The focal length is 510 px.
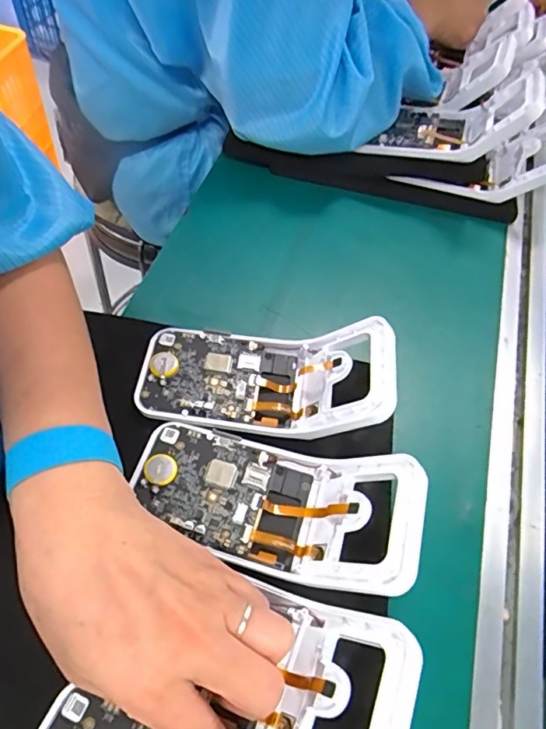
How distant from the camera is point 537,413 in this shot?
1.285 feet

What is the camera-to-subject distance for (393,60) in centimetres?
46.4

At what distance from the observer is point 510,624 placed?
314 millimetres

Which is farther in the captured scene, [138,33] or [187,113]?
[187,113]

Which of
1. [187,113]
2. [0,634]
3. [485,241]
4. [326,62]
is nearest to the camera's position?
[0,634]

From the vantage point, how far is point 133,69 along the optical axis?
53.1cm

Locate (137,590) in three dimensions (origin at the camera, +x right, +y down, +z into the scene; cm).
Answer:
(-5.9, 9.9, 22.0)

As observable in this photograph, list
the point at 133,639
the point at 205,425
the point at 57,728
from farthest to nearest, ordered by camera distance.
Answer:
the point at 205,425, the point at 57,728, the point at 133,639

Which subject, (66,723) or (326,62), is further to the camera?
(326,62)

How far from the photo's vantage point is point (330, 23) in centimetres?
43.3

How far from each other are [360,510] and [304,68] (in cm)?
37.5

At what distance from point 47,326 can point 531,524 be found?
1.095 feet

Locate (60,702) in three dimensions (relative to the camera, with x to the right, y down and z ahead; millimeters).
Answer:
(-104, 165, 245)

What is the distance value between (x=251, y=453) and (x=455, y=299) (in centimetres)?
24.7

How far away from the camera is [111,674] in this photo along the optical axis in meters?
0.204

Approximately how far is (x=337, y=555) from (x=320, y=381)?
116 mm

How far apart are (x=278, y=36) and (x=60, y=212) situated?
0.807ft

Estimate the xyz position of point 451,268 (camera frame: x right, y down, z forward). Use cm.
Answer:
(16.4, -8.8, 47.4)

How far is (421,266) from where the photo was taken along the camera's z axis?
0.479 meters

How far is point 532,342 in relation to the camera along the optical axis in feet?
1.402

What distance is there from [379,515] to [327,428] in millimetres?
63

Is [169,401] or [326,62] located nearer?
[169,401]

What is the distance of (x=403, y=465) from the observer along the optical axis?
297 millimetres
